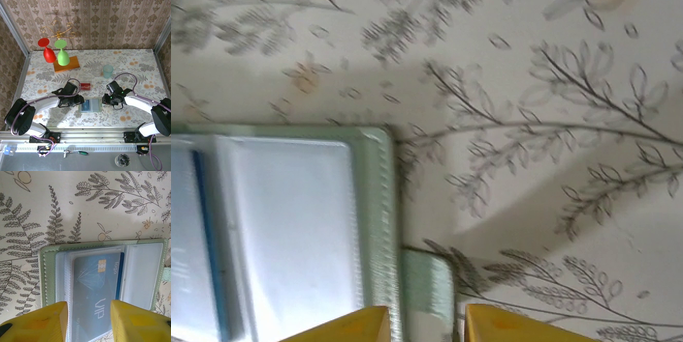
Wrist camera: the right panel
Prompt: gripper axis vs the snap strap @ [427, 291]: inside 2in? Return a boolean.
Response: True

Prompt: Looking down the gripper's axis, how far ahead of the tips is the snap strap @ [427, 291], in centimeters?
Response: 3.7

